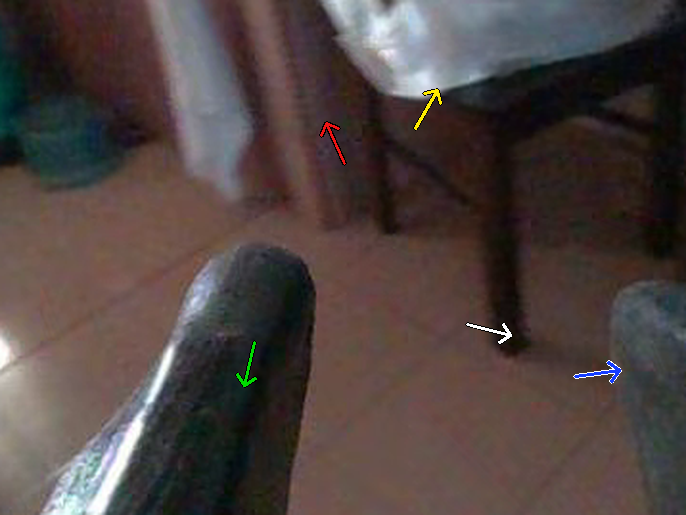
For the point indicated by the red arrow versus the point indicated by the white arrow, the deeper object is the point indicated by the red arrow.
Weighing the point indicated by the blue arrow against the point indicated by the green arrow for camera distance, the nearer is the point indicated by the green arrow.
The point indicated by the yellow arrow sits 37 in from the camera.
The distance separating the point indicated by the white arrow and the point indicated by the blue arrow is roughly 41 in.
